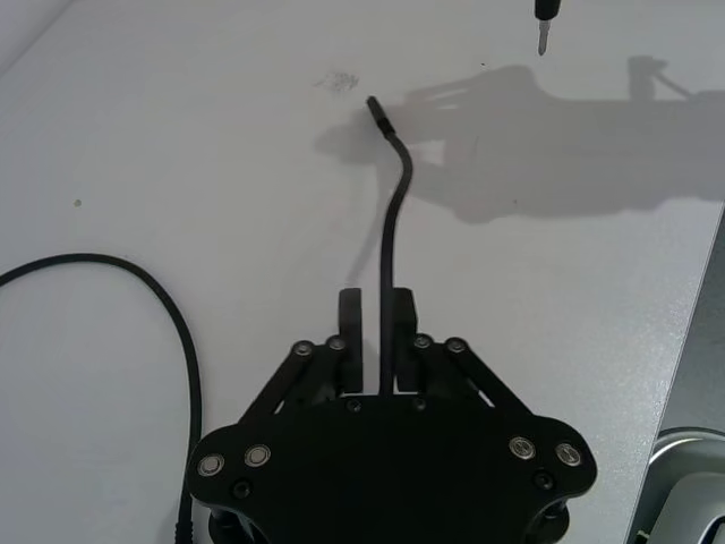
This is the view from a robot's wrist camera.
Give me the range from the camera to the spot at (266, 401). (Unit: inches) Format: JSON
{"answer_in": 5.1}

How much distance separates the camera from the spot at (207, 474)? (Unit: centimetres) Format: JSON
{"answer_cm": 9.8}

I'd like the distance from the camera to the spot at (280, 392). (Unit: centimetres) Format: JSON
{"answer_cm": 13.2}

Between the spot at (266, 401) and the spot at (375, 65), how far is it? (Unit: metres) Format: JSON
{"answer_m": 0.219}

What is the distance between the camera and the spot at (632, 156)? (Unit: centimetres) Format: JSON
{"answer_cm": 20.5}

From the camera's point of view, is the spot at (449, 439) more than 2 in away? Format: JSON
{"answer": true}

